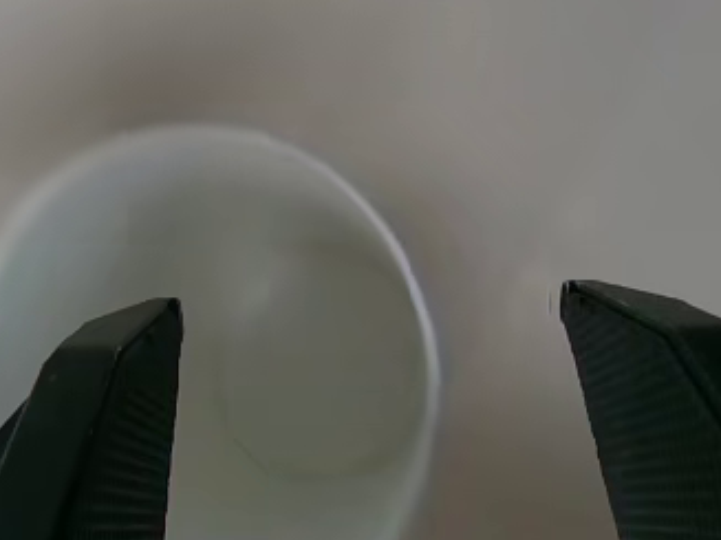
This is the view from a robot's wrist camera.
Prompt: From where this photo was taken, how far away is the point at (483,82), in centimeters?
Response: 20.4 cm

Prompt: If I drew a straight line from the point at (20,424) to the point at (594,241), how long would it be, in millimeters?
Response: 152 mm

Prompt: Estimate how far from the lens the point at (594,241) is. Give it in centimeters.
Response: 19.9 cm

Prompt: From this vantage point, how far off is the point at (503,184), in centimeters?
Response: 20.2 cm

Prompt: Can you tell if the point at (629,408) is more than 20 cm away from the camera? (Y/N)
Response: N

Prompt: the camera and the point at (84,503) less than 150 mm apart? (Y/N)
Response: Y

